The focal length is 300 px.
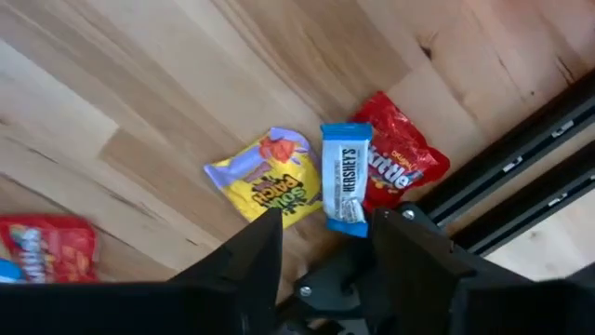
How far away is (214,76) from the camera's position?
19.4 cm

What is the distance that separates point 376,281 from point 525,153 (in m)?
0.141

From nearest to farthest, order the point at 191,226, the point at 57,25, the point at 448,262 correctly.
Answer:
the point at 448,262 < the point at 57,25 < the point at 191,226

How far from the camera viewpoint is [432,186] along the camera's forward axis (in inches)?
9.25

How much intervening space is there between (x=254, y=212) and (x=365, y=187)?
8.8 cm

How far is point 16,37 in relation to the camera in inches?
6.97

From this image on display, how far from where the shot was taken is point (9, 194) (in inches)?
8.78

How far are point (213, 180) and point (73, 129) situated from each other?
9.9cm

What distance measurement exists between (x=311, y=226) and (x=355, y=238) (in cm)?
3.7

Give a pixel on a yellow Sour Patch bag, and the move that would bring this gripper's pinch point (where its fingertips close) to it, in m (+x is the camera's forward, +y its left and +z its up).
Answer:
[269, 181], offset (0.108, 0.035, 0.009)

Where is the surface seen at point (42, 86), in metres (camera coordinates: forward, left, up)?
(0.190, 0.166, 0.052)

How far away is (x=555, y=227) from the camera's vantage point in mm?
253

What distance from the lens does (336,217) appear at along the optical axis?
0.734 ft

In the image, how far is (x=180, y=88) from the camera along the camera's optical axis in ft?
0.643

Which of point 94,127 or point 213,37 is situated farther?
point 94,127

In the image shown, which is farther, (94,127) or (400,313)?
(94,127)

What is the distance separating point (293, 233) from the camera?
10.00 inches

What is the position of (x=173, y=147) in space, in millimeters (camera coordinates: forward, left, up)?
(214, 92, 15)
